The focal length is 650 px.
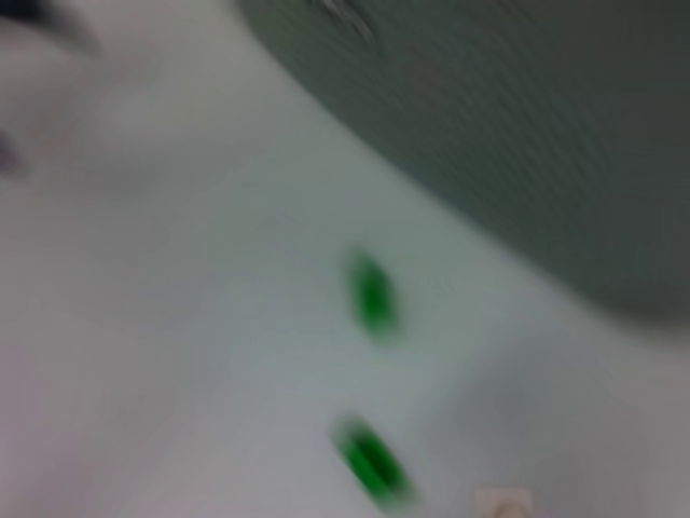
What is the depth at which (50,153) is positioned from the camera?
408 mm

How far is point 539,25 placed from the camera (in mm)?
171

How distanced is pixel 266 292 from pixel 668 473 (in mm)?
199

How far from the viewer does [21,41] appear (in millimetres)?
452

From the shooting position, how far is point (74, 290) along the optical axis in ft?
1.20

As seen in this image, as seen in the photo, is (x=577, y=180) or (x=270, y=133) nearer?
(x=577, y=180)

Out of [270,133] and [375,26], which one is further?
[270,133]

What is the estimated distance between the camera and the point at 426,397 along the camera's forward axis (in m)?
0.30

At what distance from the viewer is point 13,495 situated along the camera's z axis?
0.32m

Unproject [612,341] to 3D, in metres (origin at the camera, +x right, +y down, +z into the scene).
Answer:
(0.116, 0.036, 0.291)

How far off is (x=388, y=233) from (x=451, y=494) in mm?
129

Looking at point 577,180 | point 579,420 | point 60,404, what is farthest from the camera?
point 60,404

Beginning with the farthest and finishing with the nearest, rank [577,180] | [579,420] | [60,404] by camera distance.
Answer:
[60,404]
[579,420]
[577,180]

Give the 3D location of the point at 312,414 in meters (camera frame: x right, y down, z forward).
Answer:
(-0.019, 0.072, 0.308)

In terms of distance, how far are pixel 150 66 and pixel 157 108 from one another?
35mm

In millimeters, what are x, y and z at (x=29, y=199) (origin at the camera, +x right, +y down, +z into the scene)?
(-194, -37, 398)

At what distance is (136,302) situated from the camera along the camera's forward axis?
0.35 metres

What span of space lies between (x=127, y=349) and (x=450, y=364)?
16.7 cm

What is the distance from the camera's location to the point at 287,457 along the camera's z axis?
0.992 ft

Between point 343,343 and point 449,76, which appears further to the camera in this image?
point 343,343

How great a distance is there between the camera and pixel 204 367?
330 millimetres

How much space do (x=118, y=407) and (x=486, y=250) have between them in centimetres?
20.0

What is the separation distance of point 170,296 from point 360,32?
17.9 centimetres
